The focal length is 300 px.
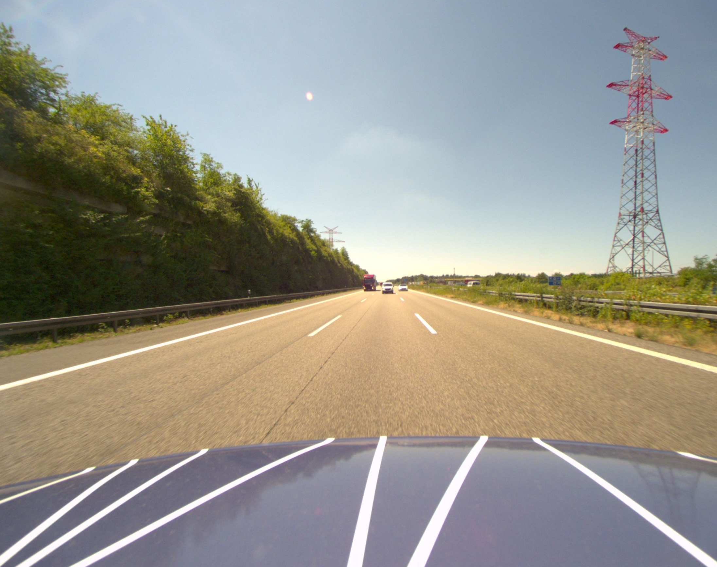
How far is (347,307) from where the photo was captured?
2141 centimetres

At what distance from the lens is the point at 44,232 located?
12.2 m

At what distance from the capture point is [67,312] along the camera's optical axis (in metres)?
12.5

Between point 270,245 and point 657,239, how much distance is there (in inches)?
3504

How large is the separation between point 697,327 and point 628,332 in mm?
1434

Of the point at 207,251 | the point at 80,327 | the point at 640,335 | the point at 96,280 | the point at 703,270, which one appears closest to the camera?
the point at 640,335

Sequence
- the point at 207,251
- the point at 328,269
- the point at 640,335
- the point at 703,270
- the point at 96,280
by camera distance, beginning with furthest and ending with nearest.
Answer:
the point at 328,269, the point at 703,270, the point at 207,251, the point at 96,280, the point at 640,335

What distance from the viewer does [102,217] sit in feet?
47.9

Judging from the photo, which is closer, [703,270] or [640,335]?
[640,335]

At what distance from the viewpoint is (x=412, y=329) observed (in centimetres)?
1057

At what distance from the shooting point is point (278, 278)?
3441 centimetres

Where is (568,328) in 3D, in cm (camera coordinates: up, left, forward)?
(-152, -702, 935)

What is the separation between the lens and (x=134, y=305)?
1523 centimetres

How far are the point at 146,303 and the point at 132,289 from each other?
1645mm

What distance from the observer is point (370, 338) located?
902 cm

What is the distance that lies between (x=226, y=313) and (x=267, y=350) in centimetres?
1293

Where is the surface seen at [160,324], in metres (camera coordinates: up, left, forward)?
(-1.99, 9.41, 15.13)

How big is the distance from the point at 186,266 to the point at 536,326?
64.4ft

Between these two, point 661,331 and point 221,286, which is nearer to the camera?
point 661,331

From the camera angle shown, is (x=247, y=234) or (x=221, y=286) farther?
(x=247, y=234)

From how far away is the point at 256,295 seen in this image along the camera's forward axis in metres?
27.8

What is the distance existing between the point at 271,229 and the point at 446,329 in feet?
105

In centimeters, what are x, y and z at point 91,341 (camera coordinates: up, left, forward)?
(-186, 841, 1020)
